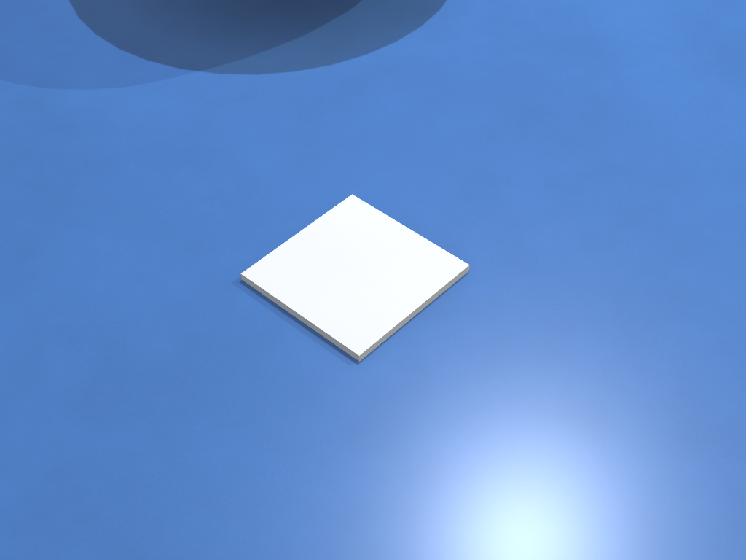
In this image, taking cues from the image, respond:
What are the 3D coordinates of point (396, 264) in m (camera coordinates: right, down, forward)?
(0.009, -0.006, 0.431)

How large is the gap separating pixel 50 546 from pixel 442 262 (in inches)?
6.79

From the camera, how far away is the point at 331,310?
0.414m

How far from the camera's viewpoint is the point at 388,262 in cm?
43.1

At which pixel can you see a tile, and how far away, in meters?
[355,275], 0.427 meters

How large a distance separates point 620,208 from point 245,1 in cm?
22.4

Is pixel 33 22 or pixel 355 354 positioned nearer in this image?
pixel 355 354

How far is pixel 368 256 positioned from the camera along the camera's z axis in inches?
17.08

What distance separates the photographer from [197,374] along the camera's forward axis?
398mm

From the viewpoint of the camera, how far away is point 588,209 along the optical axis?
1.495 ft

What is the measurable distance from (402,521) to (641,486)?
7.7cm

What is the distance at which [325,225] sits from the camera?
446 mm

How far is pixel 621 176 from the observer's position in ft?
1.540

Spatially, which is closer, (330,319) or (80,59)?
(330,319)

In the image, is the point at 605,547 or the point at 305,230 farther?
the point at 305,230

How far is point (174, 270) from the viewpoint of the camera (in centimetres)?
43.4

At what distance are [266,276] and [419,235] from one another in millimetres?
62

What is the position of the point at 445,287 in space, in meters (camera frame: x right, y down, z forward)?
(0.027, 0.003, 0.424)
